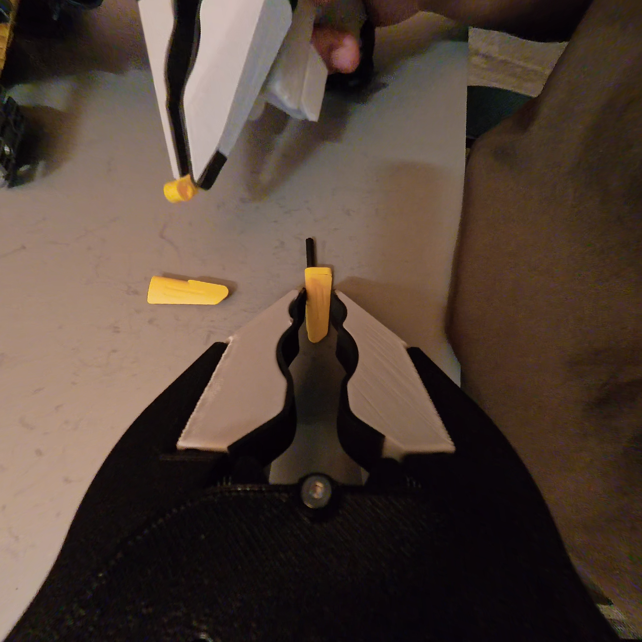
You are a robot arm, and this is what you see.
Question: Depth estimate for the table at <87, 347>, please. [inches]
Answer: 5.2

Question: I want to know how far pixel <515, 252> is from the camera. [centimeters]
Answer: 14.3

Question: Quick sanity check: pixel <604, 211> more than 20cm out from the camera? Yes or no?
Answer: No.

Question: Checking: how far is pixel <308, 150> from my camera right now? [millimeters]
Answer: 177

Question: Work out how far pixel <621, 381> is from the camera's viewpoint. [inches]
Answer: 4.0

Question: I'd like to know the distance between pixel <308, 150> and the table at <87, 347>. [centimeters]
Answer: 17.0

